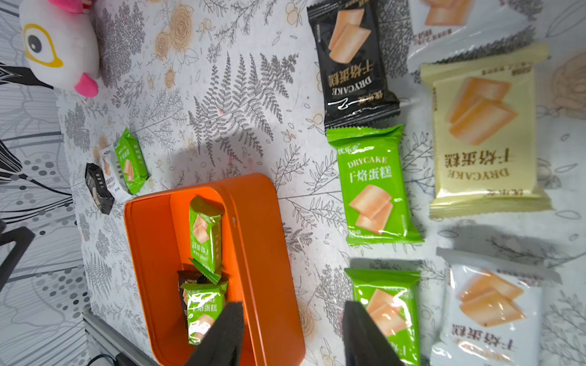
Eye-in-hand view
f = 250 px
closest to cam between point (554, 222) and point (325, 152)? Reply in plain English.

Point (554, 222) is closer.

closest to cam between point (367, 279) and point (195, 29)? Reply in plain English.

Point (367, 279) is closer.

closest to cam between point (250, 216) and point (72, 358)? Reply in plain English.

Point (250, 216) is closer.

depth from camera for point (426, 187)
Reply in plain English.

It's about 6.4 in away.

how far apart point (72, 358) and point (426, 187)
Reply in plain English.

Looks like 35.8 in.

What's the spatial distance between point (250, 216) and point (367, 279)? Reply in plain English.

That's roughly 3.9 in.

